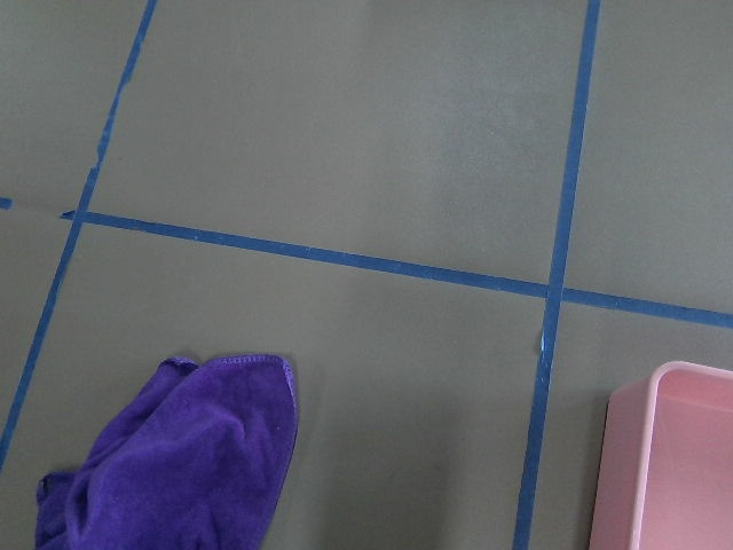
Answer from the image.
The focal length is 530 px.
The spot at column 184, row 174 from the spot at column 675, row 62, distance (cm)? Number only. 40
How far is the spot at column 699, row 325 to the spot at column 15, row 479 (cm)? Number only. 52
Find the depth of the spot at column 211, row 117. (Unit: cm) Number only. 46
Compare the depth of the spot at column 184, row 174 and the spot at column 699, row 325. Which is farther? spot at column 184, row 174
How far off is the spot at column 322, row 413 from the spot at column 211, row 117 (cm)? Number only. 27
